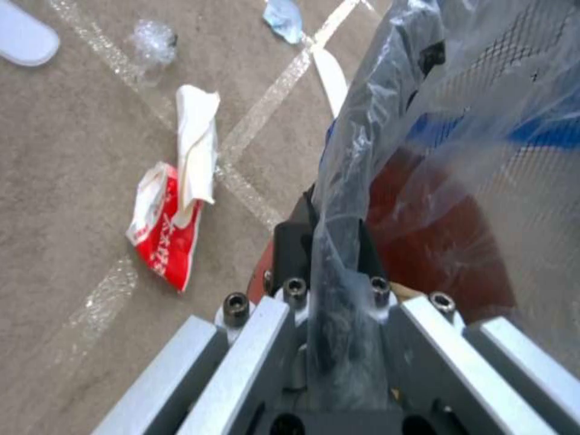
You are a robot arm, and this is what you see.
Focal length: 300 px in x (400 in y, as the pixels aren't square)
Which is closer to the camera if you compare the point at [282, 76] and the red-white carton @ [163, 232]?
the red-white carton @ [163, 232]

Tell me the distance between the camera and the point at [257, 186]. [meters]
about 0.614 metres

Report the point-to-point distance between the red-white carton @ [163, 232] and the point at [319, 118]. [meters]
about 0.510 metres

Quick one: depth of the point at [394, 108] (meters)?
about 0.109 metres

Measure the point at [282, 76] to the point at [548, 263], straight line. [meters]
about 0.729 metres

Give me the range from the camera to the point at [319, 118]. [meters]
about 0.812 metres

